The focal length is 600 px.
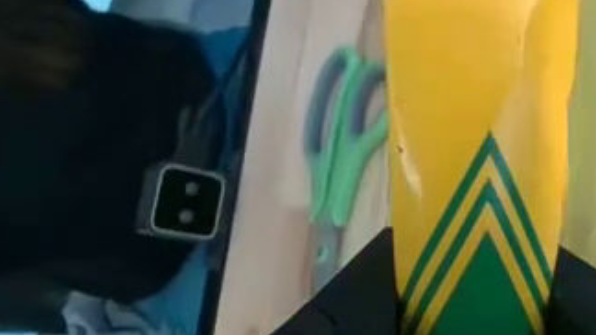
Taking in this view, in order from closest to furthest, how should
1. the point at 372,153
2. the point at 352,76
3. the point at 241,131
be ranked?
the point at 372,153 < the point at 352,76 < the point at 241,131

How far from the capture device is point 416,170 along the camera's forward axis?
0.235 ft

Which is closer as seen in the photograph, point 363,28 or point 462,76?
point 462,76

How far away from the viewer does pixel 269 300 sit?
361 millimetres

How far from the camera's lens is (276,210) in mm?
376

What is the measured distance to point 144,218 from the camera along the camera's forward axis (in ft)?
1.296

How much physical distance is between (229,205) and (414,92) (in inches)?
13.87

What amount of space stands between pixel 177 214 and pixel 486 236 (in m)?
0.343

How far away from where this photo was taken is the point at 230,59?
0.473m

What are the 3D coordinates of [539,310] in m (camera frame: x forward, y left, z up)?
(0.072, -0.031, -0.018)

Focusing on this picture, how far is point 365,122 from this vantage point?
32.9 cm

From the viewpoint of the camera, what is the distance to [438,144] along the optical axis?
0.069 metres

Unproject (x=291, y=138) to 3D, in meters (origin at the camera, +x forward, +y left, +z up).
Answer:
(0.382, 0.002, 0.018)

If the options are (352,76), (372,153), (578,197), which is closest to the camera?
(578,197)

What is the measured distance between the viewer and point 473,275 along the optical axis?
7.0 centimetres

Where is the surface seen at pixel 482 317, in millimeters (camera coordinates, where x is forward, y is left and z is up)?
(70, -22, -18)

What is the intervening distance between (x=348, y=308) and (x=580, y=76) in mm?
196

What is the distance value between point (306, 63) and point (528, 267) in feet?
1.084

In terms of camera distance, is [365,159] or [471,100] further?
[365,159]

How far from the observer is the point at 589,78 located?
22.3cm

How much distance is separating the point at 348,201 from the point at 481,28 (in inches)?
10.30

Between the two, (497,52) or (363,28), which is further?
(363,28)
